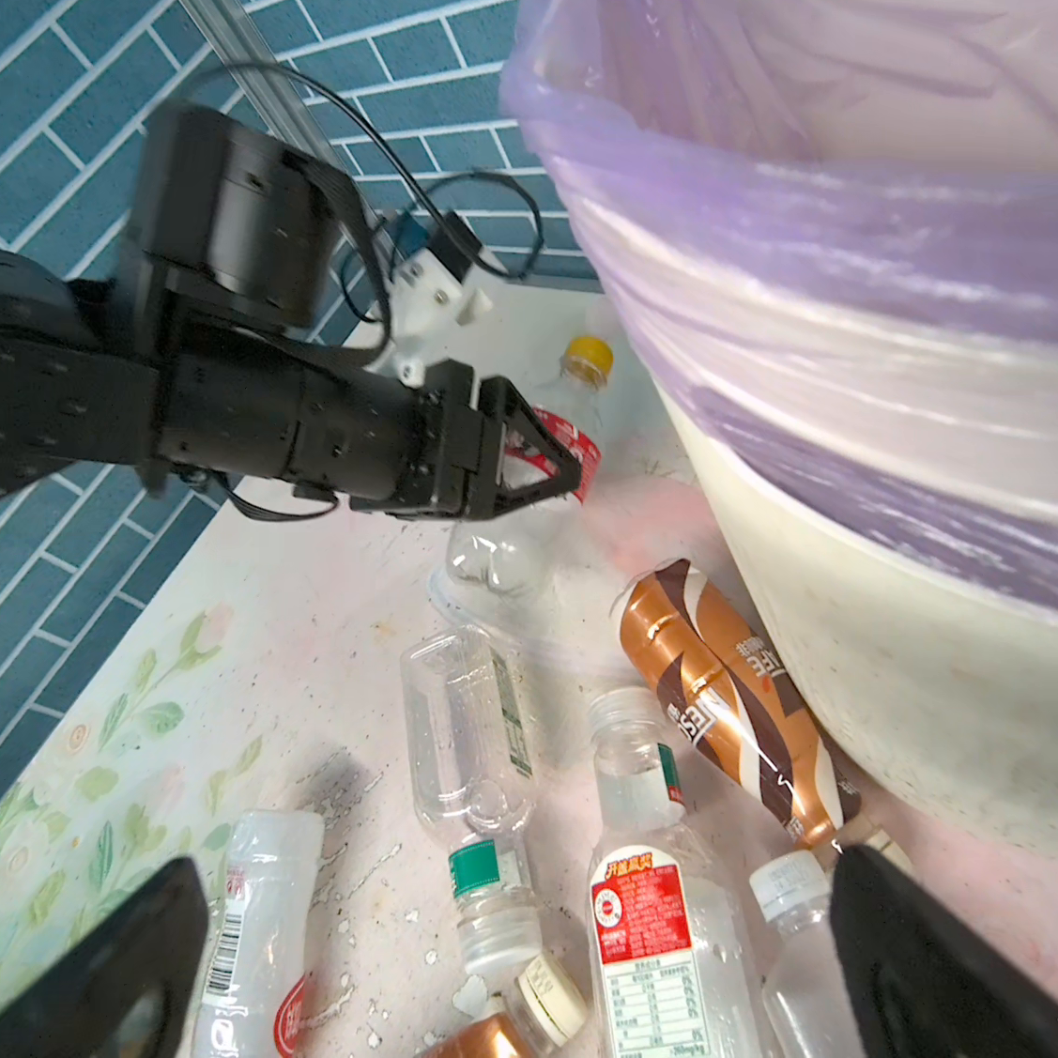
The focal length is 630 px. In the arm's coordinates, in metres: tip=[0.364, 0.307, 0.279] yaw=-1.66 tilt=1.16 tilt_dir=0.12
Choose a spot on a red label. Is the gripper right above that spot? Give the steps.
Red label: pixel (641, 919)
Spot straight below the gripper: (734, 979)
Gap right in the picture ≈ -0.033 m
Gap up in the picture ≈ 0.020 m
Picture right, in the arm's axes = (cos(yaw), sin(yaw)) = (cos(-1.66), sin(-1.66)) = (-0.089, -0.996)
Picture up, in the arm's axes = (-sin(yaw), cos(yaw)) = (0.996, -0.089)
Move = gap right × picture right + gap up × picture up = -0.033 × (-0.089, -0.996) + 0.020 × (0.996, -0.089) = (0.023, 0.031) m
New position = tip + move = (0.364, 0.307) + (0.023, 0.031) = (0.387, 0.338) m
Length of the move = √(0.023² + 0.031²) = 0.039 m
Lined up (within 0.02 m)? 0.039 ≥ 0.02, so no
